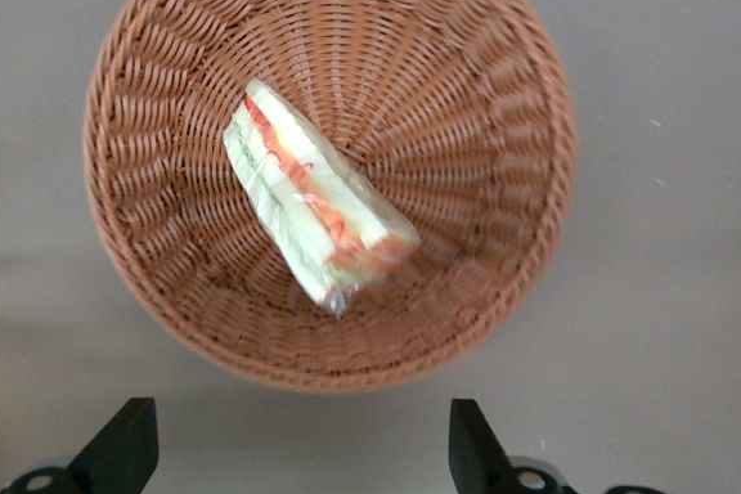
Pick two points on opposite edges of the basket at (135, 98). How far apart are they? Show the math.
Physical size ≈ 29.0 cm
Opposite edges: (84, 161), (574, 161)
Apparent size = 574 − 84 = 490 px
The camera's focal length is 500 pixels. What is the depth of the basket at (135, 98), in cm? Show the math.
Distance from the camera = focal length × physical size ÷ apparent size = 500 × 29.0 ÷ 490 = 29.6 cm
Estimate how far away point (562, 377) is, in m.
0.41
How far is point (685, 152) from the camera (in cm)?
35.1
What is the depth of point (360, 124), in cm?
32.9
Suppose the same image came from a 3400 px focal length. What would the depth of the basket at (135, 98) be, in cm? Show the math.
Distance from the camera = focal length × physical size ÷ apparent size = 3400 × 29.0 ÷ 490 = 201.2 cm
